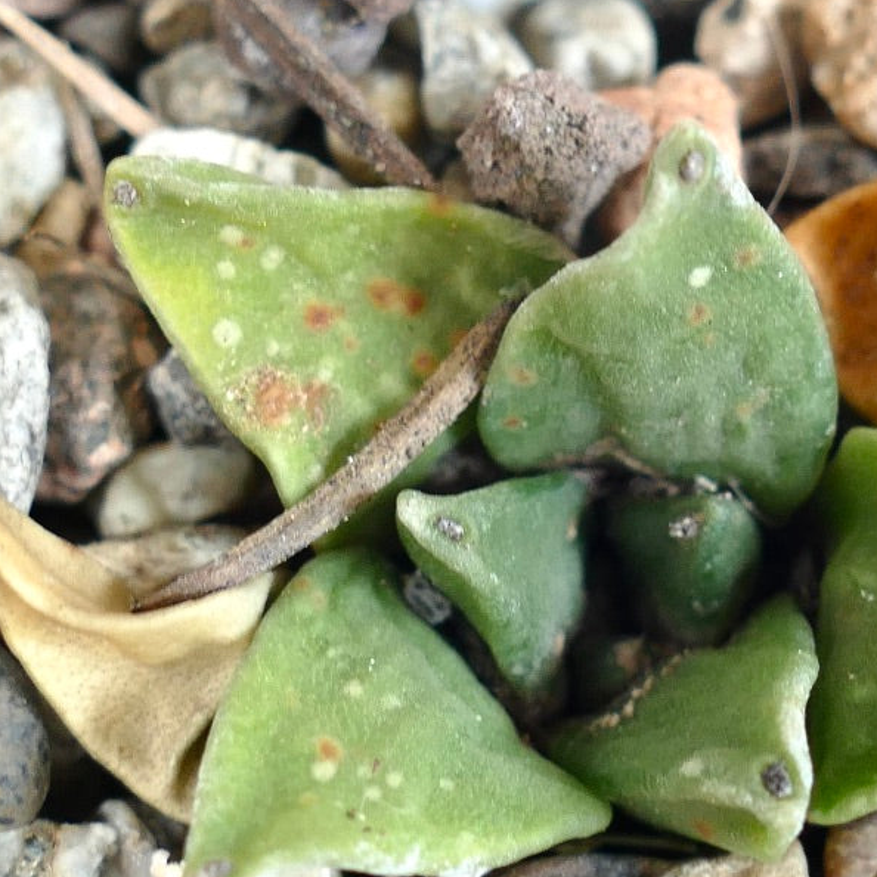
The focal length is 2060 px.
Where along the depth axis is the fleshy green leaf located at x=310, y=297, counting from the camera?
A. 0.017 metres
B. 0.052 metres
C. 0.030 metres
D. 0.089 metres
D.
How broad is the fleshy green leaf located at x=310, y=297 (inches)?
0.7 inches
